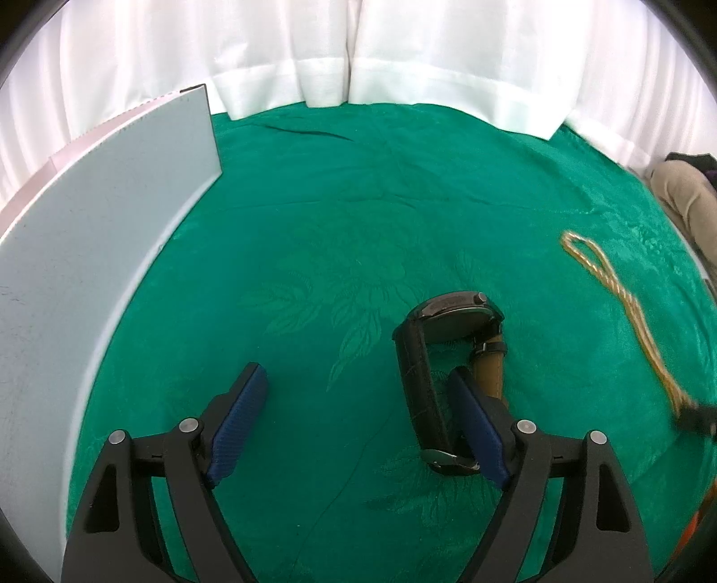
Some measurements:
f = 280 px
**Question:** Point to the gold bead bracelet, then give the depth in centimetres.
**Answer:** This photo doesn't show any gold bead bracelet.

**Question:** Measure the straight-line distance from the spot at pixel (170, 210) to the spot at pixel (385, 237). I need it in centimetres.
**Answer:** approx. 16.5 cm

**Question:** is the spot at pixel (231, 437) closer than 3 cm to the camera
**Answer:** no

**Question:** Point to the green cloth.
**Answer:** (336, 215)

